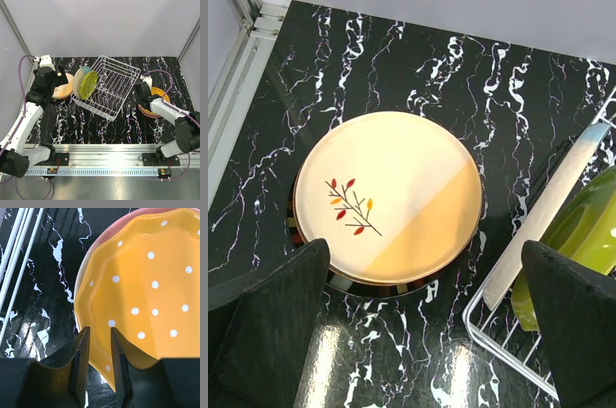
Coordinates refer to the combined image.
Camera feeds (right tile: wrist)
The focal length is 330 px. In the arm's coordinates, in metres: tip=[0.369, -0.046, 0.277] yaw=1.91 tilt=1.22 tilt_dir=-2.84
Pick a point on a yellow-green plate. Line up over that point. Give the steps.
Yellow-green plate: pixel (593, 228)
Where the gripper would land: (406, 299)
Error right in the picture: about 0.134 m
Error up in the picture: about 0.038 m
Picture right, in the arm's axes = (cos(yaw), sin(yaw)) = (cos(1.91), sin(1.91)) = (-0.333, 0.943)
Picture up, in the arm's axes = (-sin(yaw), cos(yaw)) = (-0.943, -0.333)
Move = error right * picture right + error up * picture up = 0.134 * (-0.333, 0.943) + 0.038 * (-0.943, -0.333) = (-0.080, 0.114) m
Target = tip + move = (0.369, -0.046) + (-0.080, 0.114) = (0.289, 0.068) m
Distance to move = sqrt((-0.080)^2 + 0.114^2) = 0.139 m
Lined up before moving (within 0.02 m)? 0.139 >= 0.02, so no
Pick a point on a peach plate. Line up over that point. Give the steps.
Peach plate: pixel (388, 195)
Where the gripper would land: (406, 299)
Error right in the picture: about -0.026 m
Error up in the picture: about 0.109 m
Picture right, in the arm's axes = (cos(yaw), sin(yaw)) = (cos(1.91), sin(1.91)) = (-0.333, 0.943)
Picture up, in the arm's axes = (-sin(yaw), cos(yaw)) = (-0.943, -0.333)
Move = error right * picture right + error up * picture up = -0.026 * (-0.333, 0.943) + 0.109 * (-0.943, -0.333) = (-0.094, -0.061) m
Target = tip + move = (0.369, -0.046) + (-0.094, -0.061) = (0.275, -0.107) m
Distance to move = sqrt((-0.094)^2 + (-0.061)^2) = 0.112 m
Lined up before moving (within 0.02 m)? 0.112 >= 0.02, so no
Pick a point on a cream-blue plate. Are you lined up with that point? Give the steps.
Cream-blue plate: pixel (550, 213)
Where the gripper would land: (406, 299)
Error right in the picture: about 0.092 m
Error up in the picture: about 0.043 m
Picture right, in the arm's axes = (cos(yaw), sin(yaw)) = (cos(1.91), sin(1.91)) = (-0.333, 0.943)
Picture up, in the arm's axes = (-sin(yaw), cos(yaw)) = (-0.943, -0.333)
Move = error right * picture right + error up * picture up = 0.092 * (-0.333, 0.943) + 0.043 * (-0.943, -0.333) = (-0.071, 0.072) m
Target = tip + move = (0.369, -0.046) + (-0.071, 0.072) = (0.298, 0.026) m
Distance to move = sqrt((-0.071)^2 + 0.072^2) = 0.101 m
Lined up (within 0.02 m)? 0.101 >= 0.02, so no
